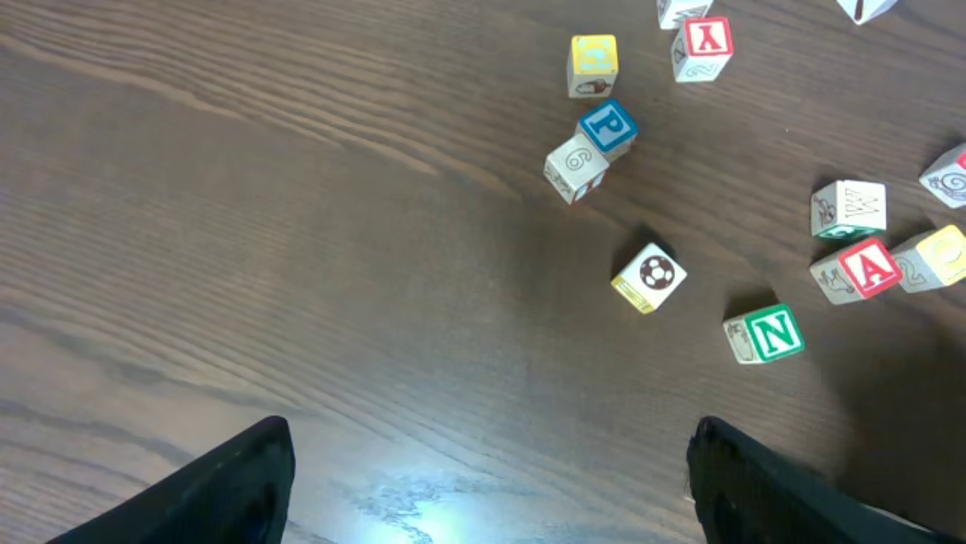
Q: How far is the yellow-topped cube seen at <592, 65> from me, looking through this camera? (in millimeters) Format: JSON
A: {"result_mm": 334}
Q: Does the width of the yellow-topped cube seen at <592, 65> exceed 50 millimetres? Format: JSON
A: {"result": false}
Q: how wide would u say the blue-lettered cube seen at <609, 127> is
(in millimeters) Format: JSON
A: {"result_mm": 34}
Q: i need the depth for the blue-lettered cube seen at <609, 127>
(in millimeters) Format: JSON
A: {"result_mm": 323}
